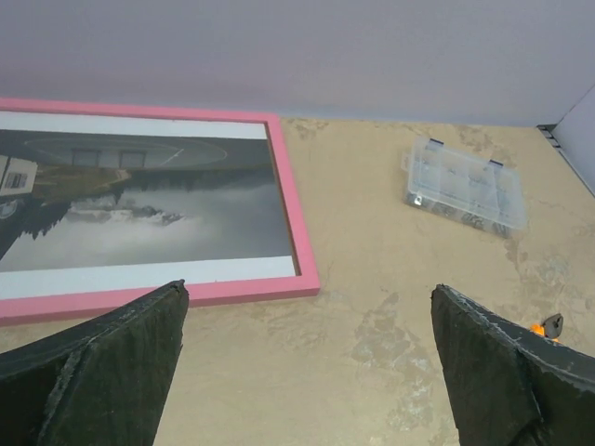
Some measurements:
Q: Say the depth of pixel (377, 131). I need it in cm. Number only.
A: 74.3
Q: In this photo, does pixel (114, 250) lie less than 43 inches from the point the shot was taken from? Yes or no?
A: yes
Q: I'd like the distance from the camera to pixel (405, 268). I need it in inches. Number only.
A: 22.1
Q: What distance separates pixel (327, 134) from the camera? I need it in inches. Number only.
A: 27.9
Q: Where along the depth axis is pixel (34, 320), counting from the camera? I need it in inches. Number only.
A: 16.7
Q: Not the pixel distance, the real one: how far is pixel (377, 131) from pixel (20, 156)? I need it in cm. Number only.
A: 55.2
